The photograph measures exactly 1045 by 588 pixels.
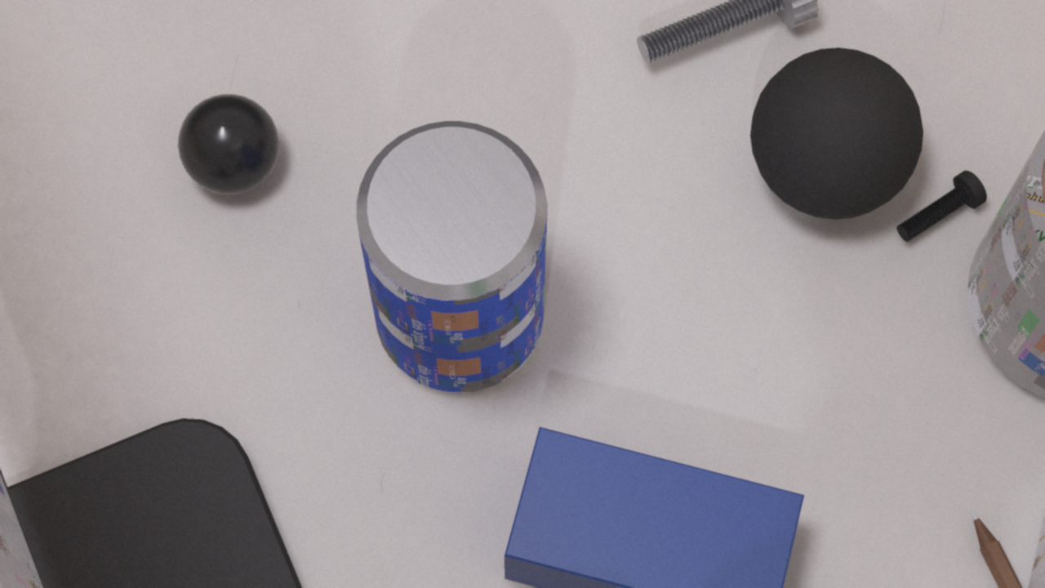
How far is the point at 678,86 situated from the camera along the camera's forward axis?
0.928 meters

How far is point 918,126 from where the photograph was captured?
871 millimetres

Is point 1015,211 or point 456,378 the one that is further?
point 456,378

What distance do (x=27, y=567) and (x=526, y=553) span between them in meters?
0.179

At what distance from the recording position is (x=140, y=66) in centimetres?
93.1

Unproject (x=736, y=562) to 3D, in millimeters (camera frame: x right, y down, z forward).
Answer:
(77, 97, 822)

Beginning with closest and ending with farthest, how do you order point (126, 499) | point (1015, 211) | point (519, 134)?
1. point (1015, 211)
2. point (126, 499)
3. point (519, 134)

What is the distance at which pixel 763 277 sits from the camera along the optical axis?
90.2cm

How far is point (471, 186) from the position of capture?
783 millimetres

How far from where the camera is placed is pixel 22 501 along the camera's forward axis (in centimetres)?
86.2

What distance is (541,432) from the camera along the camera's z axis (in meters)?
0.837

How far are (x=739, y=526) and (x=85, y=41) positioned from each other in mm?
337

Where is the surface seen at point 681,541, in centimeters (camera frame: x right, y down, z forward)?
(5.8, 9.0, 82.4)

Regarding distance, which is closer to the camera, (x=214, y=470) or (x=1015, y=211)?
(x=1015, y=211)

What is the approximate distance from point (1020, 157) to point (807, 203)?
10.5 cm

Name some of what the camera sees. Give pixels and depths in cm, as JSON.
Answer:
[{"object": "can", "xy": [455, 254], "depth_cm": 77.5}, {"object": "ball", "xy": [837, 133], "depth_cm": 85.3}]

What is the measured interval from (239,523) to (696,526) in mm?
173

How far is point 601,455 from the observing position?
2.739ft
